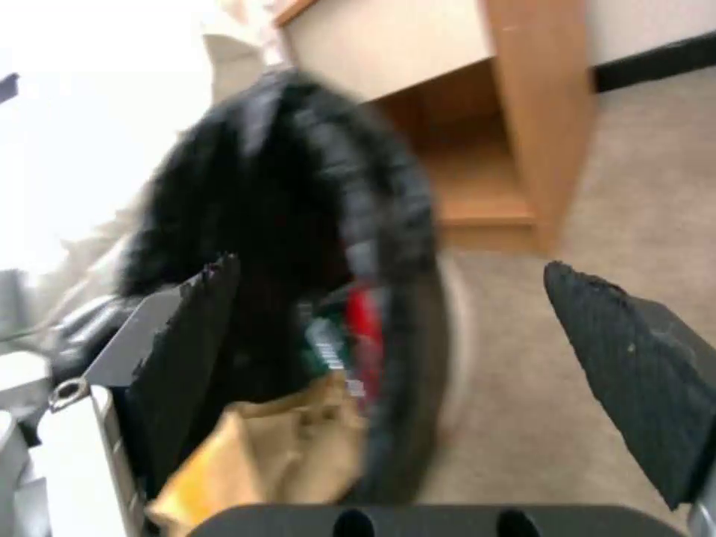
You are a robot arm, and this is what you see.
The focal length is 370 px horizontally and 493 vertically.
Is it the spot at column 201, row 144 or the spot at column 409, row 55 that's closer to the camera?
the spot at column 201, row 144

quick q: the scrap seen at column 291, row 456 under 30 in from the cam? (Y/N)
Y

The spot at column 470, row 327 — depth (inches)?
24.1 in

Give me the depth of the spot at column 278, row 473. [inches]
10.7 in

